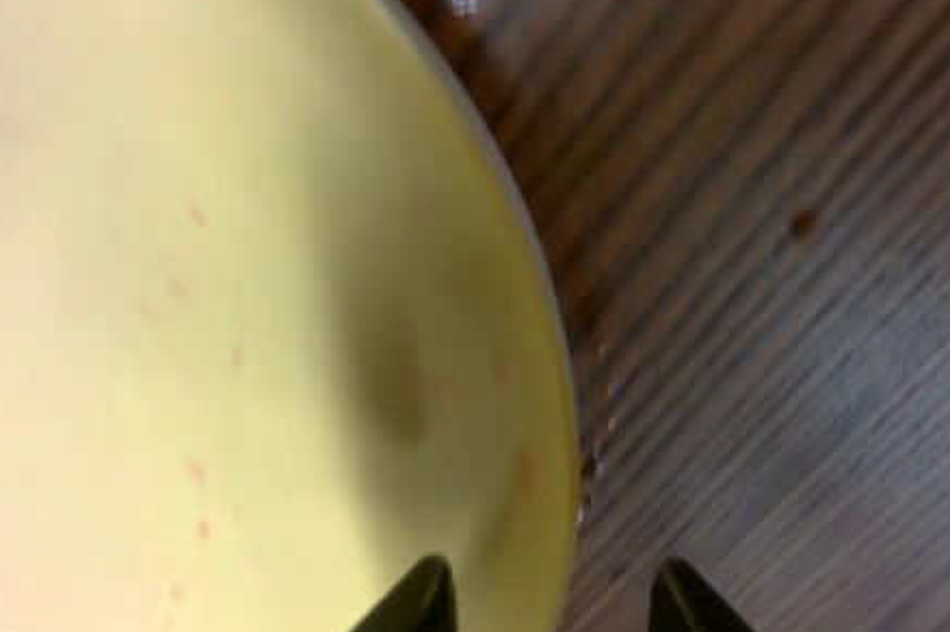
Quick one: fingertip distance to the yellow-green plate at (217, 392), in metres? Digits only.
0.063
